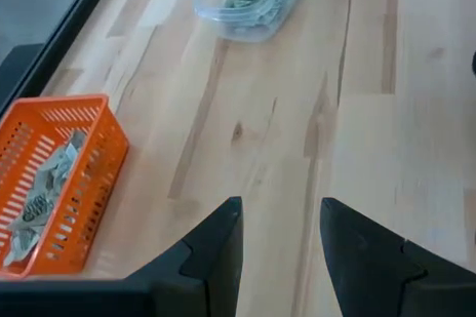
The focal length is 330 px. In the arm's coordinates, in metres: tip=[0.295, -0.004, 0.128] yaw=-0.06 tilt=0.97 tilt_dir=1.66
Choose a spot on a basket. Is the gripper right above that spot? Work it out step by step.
Basket: at (24, 197)
Going straight down, the gripper lands at: (313, 294)
Offset right in the image ≈ -0.257 m
Offset up in the image ≈ 0.097 m
Image right, in the arm's axes = (cos(yaw), sin(yaw)) = (cos(-0.06), sin(-0.06)) = (0.998, -0.060)
Image up, in the arm's axes = (-sin(yaw), cos(yaw)) = (0.060, 0.998)
Move = offset right · image right + offset up · image up = -0.257 · (0.998, -0.060) + 0.097 · (0.060, 0.998) = (-0.251, 0.112) m
Target = tip + move = (0.295, -0.004) + (-0.251, 0.112) = (0.044, 0.108) m
Distance to move = √((-0.251)² + 0.112²) = 0.275 m
Lined up (within 0.02 m)? 0.275 ≥ 0.02, so no
